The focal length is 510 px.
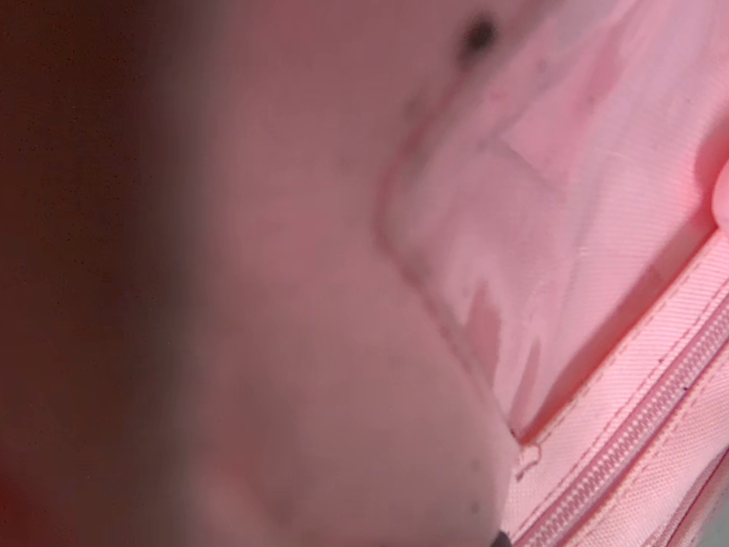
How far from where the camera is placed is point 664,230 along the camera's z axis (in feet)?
0.316

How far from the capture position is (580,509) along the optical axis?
11.7 centimetres

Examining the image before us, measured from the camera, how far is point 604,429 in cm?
11.2

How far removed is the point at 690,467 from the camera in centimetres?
12.6

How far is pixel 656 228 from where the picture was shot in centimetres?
9.5

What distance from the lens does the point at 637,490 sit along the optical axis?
4.79 inches

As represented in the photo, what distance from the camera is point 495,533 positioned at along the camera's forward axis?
0.254 feet
